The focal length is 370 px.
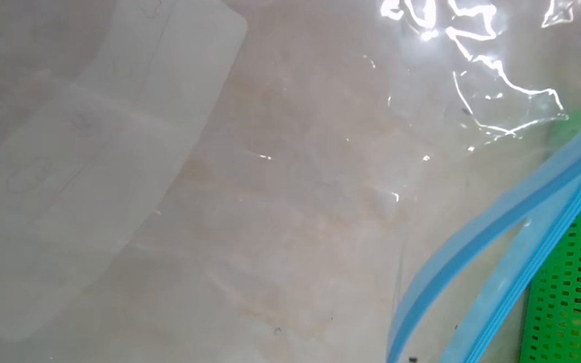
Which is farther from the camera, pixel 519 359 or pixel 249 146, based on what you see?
pixel 519 359

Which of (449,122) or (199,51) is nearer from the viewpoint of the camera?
(199,51)

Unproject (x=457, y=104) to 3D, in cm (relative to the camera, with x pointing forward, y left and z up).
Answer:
(26.9, -13.2, 5.8)

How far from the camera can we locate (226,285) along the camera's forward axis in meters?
0.204

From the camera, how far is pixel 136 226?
0.632 feet

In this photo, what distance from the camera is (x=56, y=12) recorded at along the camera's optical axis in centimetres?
19.0

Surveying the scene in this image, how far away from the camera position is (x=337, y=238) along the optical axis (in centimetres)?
22.7

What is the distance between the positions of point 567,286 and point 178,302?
0.900 feet

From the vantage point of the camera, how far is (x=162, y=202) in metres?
0.197

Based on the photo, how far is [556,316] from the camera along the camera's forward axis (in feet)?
0.816

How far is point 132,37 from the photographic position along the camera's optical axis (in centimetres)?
19.9

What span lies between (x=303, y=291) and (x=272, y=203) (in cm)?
5.2

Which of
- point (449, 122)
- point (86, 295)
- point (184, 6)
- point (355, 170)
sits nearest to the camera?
point (86, 295)

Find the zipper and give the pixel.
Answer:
(512,281)

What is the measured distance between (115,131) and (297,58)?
101mm

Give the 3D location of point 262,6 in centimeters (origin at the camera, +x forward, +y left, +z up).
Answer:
(22.1, 1.3, 9.4)

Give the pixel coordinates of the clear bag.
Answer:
(247, 157)

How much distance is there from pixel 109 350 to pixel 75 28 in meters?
0.134

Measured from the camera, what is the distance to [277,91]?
8.68 inches
